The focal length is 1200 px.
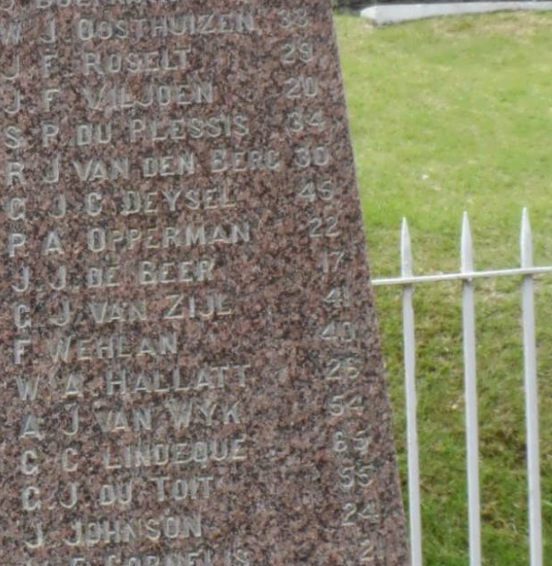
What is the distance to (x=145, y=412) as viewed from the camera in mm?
2473

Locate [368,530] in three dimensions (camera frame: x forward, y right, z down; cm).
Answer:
(249, 19, 50)

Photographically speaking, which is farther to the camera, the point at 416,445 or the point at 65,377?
the point at 416,445

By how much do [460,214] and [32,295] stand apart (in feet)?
12.6

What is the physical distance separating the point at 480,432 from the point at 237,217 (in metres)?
2.48

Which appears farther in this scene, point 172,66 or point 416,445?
point 416,445

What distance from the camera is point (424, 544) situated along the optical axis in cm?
429

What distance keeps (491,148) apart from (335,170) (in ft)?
15.7

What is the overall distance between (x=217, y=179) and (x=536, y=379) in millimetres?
2202

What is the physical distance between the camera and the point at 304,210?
8.24 ft

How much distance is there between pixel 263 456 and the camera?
2493 millimetres

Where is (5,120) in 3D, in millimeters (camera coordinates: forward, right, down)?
(2451, -560, -336)

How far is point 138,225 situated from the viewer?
97.6 inches

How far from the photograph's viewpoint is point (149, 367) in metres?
2.48

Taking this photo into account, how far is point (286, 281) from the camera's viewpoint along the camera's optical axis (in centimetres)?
250

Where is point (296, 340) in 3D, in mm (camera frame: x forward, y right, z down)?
(2500, 41, 119)

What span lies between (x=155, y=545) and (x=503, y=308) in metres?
3.09

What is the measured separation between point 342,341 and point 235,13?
726 millimetres

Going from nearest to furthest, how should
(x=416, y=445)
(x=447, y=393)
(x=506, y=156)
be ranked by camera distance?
(x=416, y=445) < (x=447, y=393) < (x=506, y=156)

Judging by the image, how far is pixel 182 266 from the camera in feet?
8.16

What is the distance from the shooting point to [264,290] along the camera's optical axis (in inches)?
98.5

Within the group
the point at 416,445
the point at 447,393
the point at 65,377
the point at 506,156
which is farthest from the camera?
the point at 506,156
